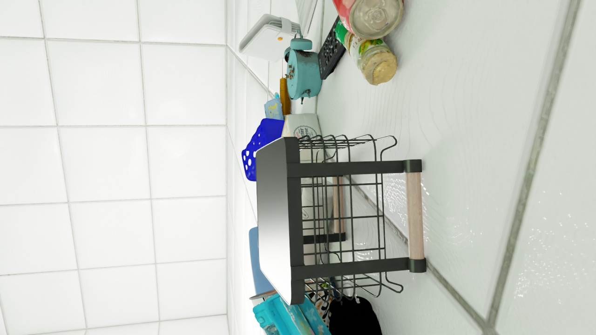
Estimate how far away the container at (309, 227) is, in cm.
50.5
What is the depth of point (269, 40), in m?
0.84
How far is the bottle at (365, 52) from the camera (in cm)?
48.3
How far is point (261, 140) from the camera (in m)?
0.85
